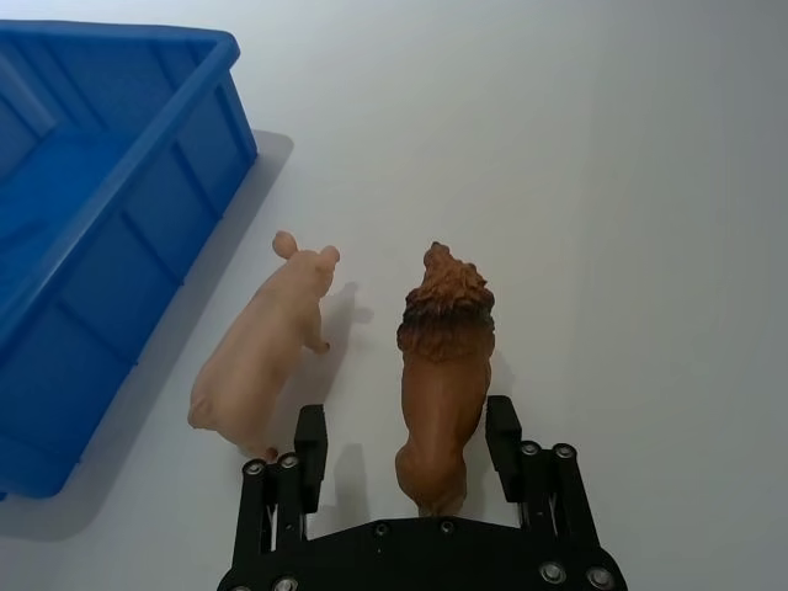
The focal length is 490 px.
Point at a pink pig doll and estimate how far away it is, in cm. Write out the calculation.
Pixel: (262, 357)
Opposite edges: (225, 438), (317, 251)
Span in the image = sqrt((317 - 225)**2 + (438 - 251)**2) = 208 px
Real span ~ 8.1 cm
Distance = focal length * real span / span in the image = 490 * 8.1 / 208 = 19.1 cm
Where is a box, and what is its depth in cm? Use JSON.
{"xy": [148, 209], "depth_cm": 21.7}
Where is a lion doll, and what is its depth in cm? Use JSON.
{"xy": [447, 352], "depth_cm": 16.5}
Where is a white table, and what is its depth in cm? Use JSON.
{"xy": [590, 186], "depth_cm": 26.6}
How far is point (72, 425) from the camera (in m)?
0.197
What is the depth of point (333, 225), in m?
0.269
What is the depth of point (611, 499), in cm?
17.9
